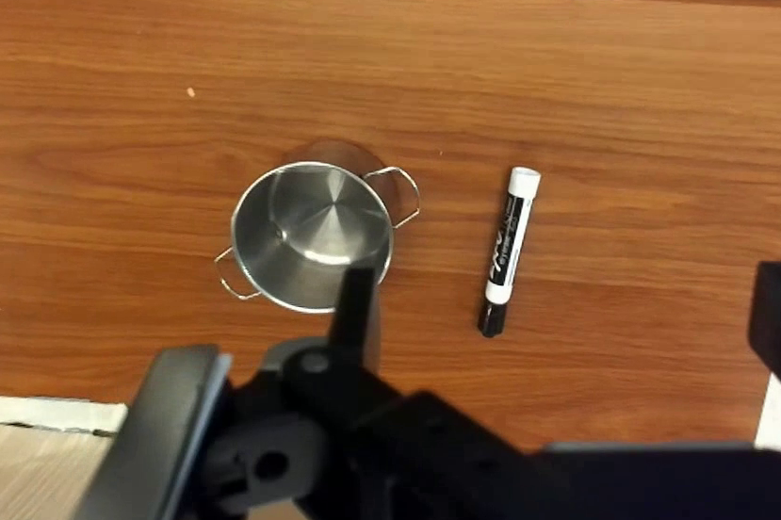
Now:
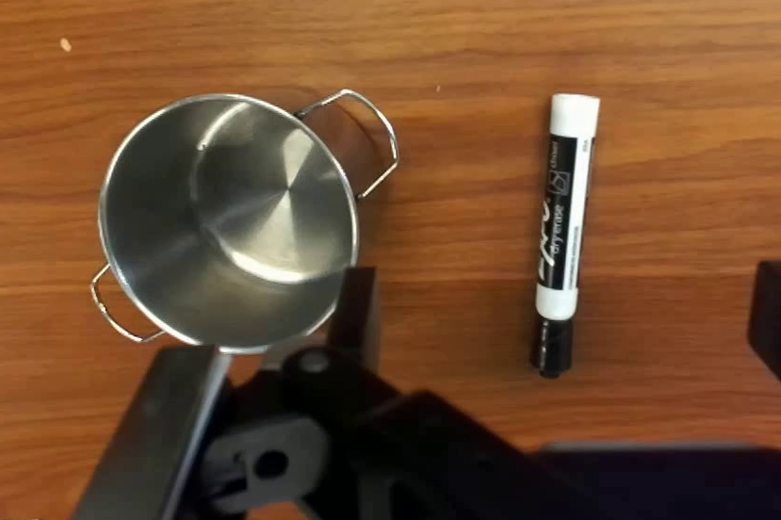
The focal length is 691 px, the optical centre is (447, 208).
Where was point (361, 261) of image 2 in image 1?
[376, 253]
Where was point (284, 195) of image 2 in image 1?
[332, 208]
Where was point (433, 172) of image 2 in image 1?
[429, 204]
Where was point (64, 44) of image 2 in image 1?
[190, 92]
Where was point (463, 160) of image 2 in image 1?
[451, 199]
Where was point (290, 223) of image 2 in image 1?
[336, 226]
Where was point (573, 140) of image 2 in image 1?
[521, 199]
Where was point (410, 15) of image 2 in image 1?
[428, 106]
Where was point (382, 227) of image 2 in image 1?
[393, 234]
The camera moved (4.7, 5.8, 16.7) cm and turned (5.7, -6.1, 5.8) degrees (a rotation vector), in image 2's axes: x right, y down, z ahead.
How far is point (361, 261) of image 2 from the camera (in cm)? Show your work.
Same point in image 1: (376, 253)
Lens distortion: small
Without the rotation = (376, 253) rotated by (-5.7, 6.1, -5.8) degrees = (458, 326)
Disparity in x = 458 − 361 = 97 px
Pixels from centre = 458 − 447 = 11 px
Depth = (focal length × move right − pixels from centre × move ahead) / disparity = (691 × 4.7 − 11 × 16.7) / 97 = (3247.7 − 183.7) / 97 = 3064 / 97 = 31.6 cm
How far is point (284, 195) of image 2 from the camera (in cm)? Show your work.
Same point in image 1: (332, 208)
Lens distortion: small
Without the rotation = (332, 208) rotated by (-5.7, 6.1, -5.8) degrees = (410, 284)
Disparity in x = 410 − 284 = 126 px
Pixels from centre = 410 − 447 = -37 px
Depth = (focal length × move right − pixels from centre × move ahead) / disparity = (691 × 4.7 − (-37) × 16.7) / 126 = (3247.7 − (-617.9)) / 126 = 3865.6 / 126 = 30.7 cm
